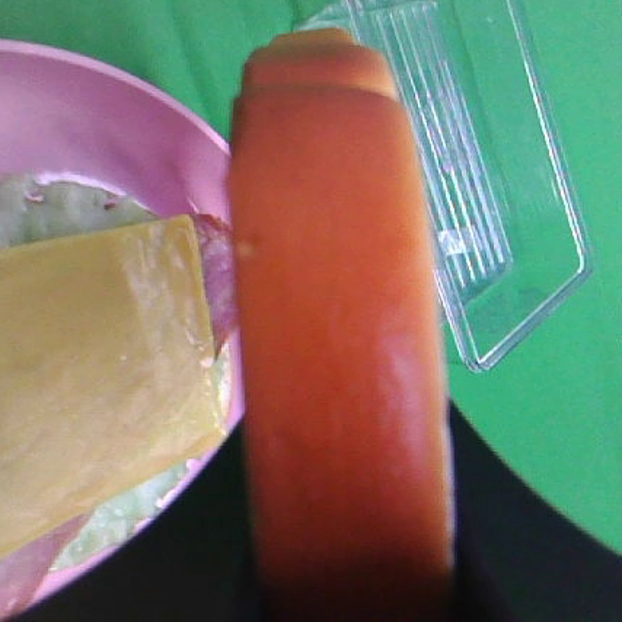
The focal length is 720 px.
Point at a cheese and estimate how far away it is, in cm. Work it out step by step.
Position in the image: (61, 353)
Endpoints: (40, 241), (90, 509)
Apparent size = sqrt((90 - 40)^2 + (509 - 241)^2) = 273 px
Physical size ≈ 8.0 cm
Distance = focal length * physical size / apparent size = 720 * 8.0 / 273 = 21.1 cm
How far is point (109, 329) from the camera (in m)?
0.22
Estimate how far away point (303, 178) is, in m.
0.07
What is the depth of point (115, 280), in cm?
22.6
